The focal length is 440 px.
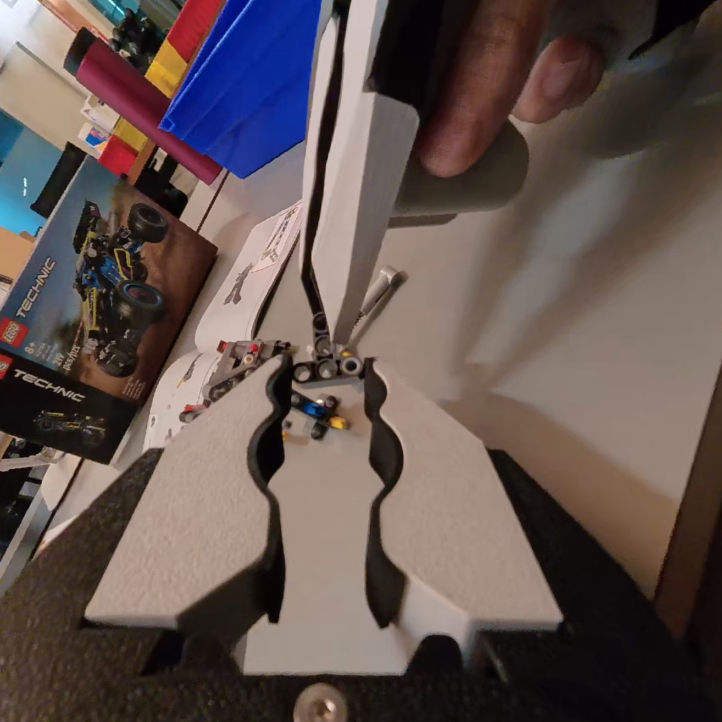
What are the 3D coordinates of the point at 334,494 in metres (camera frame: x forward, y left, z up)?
(0.188, 0.013, -0.060)

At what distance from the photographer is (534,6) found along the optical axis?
12.0 centimetres

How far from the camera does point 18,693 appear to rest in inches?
1.84

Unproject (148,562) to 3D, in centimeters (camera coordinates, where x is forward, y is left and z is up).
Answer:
(6.5, 3.5, -3.3)

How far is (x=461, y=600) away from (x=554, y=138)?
0.199 m

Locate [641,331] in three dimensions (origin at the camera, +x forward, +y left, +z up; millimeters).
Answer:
(137, -80, 6)

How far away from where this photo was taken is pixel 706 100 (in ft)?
0.536

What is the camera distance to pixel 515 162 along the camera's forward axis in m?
0.142

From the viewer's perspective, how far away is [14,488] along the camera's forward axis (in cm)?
146.1

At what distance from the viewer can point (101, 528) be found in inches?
2.76

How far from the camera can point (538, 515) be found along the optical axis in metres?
0.081

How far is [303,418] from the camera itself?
0.757ft

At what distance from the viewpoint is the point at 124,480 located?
0.081 metres
